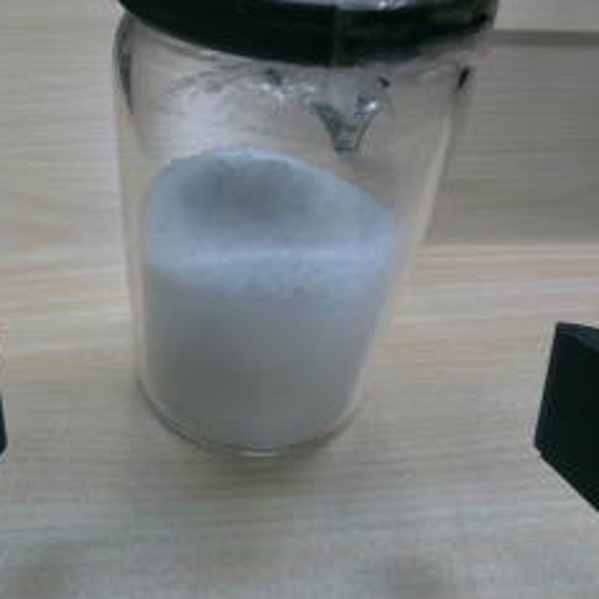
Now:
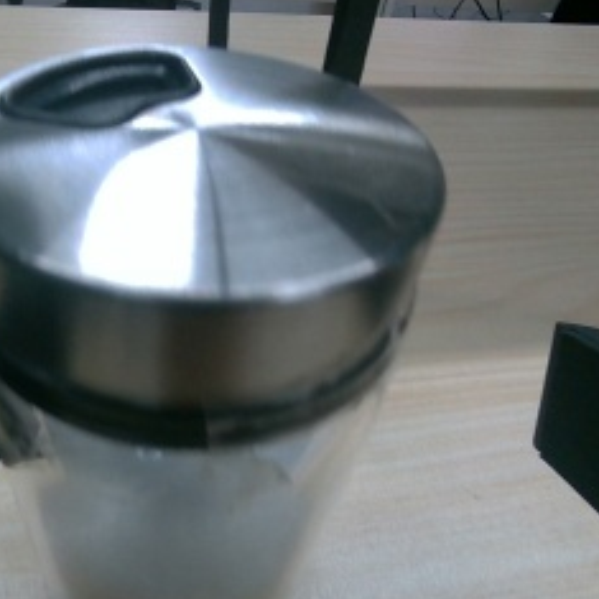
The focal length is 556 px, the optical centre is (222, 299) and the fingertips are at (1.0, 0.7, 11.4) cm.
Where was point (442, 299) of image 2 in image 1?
[504, 195]
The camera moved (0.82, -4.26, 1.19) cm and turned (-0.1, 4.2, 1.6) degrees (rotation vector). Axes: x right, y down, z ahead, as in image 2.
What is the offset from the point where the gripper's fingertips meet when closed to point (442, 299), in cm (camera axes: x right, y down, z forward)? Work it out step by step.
In image 1: (504, 195)
Lens distortion: small
Corrected for the turn = (504, 195) rotated by (0.1, -4.2, -1.6) degrees = (452, 190)
Parallax in y = 190 - 299 = -109 px
Pixels from centre = 190 - 299 = -109 px
Depth = (focal length * move down - pixels from centre * move ahead) / parallax = (556 * (-4.26) - (-109) * 1.19) / (-109) = (-2368.56 - (-129.71)) / (-109) = -2238.85 / (-109) = 20.5 cm
Right of the camera = (x - centre x) * depth / focal length = (442 - 222) * 20.5 / 556 = 8.1 cm
Down from the camera = (y - centre y) * depth / focal length = (299 - 299) * 20.5 / 556 = 0.0 cm
From the fingertips = (right, down, depth) - fingertips = (8.1, 0.0, 20.5) - (1.0, 0.7, 11.4) = (7.1, -0.7, 9.1) cm
If I closed now, would that point be between the fingertips? no
